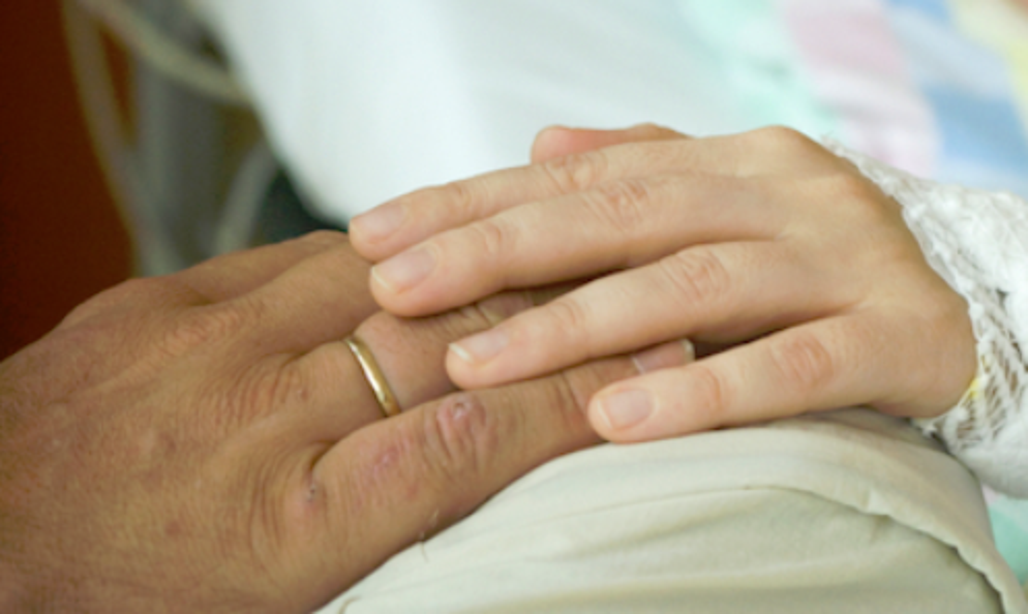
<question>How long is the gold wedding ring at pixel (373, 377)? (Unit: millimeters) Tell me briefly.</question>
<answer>Measured end to end, the gold wedding ring at pixel (373, 377) is approximately 20 millimeters.</answer>
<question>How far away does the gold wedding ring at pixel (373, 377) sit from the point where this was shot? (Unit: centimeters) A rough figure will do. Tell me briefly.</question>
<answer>The gold wedding ring at pixel (373, 377) lies at roughly 24 centimeters from the camera.</answer>
